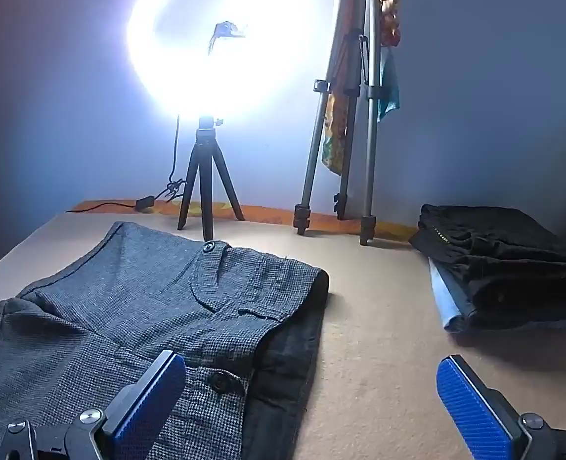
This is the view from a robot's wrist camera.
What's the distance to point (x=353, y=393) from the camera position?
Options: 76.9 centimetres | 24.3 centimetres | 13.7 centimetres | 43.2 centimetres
24.3 centimetres

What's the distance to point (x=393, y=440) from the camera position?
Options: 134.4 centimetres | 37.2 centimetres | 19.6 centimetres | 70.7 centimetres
19.6 centimetres

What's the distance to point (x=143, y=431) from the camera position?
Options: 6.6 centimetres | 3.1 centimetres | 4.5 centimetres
6.6 centimetres

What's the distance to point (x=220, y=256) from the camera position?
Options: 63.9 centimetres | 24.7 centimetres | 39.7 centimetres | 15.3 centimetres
39.7 centimetres

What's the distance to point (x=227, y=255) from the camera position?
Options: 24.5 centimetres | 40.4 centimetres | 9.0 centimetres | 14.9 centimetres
40.4 centimetres

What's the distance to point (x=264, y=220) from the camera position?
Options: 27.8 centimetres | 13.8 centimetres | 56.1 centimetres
56.1 centimetres

